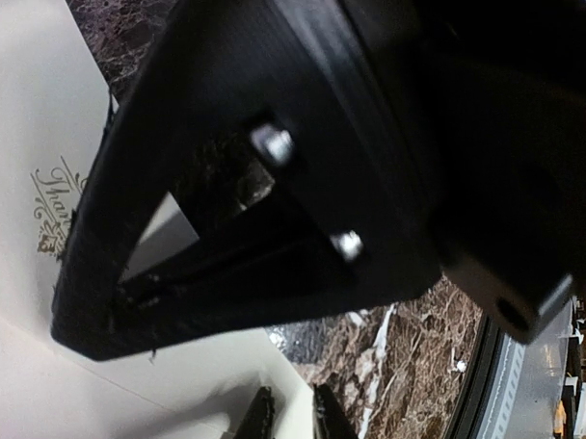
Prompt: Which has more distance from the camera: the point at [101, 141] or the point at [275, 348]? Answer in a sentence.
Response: Out of the point at [275, 348] and the point at [101, 141], the one further from the camera is the point at [275, 348].

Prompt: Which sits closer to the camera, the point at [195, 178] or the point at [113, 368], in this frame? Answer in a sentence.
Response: The point at [195, 178] and the point at [113, 368] differ in depth, and the closer of them is the point at [113, 368].

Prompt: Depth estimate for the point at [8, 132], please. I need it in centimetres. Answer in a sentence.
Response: From the viewpoint of this photo, the point at [8, 132] is 6.3cm away.

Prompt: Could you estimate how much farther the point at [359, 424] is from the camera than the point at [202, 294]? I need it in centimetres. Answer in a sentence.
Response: The extra depth of the point at [359, 424] over the point at [202, 294] is 5.2cm.

